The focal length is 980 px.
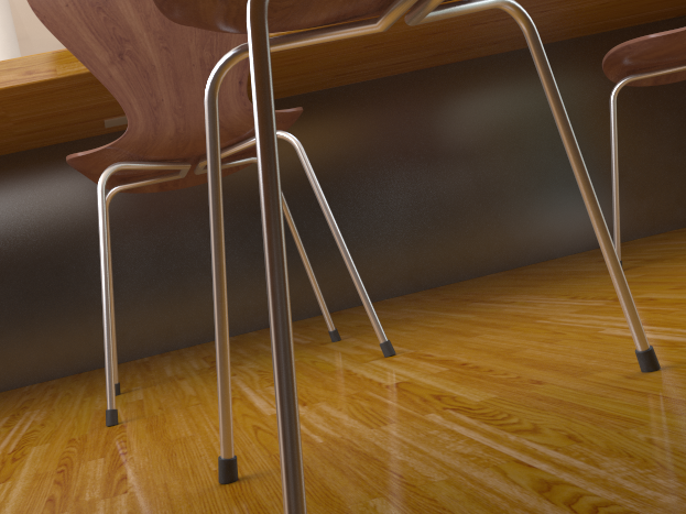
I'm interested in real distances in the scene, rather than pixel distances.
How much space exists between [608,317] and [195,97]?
0.66 metres

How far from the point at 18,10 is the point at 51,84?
697 cm

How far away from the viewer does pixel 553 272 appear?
222 centimetres

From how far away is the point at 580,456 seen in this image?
71 cm

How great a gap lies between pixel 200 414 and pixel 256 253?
1.17 meters

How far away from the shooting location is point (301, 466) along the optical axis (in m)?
0.52

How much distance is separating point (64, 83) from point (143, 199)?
2.34ft

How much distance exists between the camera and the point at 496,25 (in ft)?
7.07

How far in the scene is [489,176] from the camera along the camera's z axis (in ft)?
8.43

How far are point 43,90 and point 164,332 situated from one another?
0.84 m

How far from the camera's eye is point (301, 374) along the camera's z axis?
4.75 ft

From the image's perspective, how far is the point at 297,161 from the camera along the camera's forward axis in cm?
246

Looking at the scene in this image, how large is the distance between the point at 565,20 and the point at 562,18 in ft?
0.15

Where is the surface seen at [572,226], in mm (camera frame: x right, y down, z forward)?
(598, -82, 2615)

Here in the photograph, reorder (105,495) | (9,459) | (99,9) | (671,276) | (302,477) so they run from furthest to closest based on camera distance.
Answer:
(671,276), (99,9), (9,459), (105,495), (302,477)

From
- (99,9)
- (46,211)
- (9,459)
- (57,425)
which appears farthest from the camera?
(46,211)

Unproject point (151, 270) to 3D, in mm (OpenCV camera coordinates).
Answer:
(-470, 33, 2372)

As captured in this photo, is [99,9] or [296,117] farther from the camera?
[296,117]

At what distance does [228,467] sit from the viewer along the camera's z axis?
2.79 ft

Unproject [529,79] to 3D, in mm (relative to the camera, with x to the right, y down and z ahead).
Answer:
(487, -467, 2600)

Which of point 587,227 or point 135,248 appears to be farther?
point 587,227

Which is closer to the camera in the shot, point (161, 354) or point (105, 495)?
point (105, 495)

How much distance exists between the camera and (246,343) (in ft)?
7.00
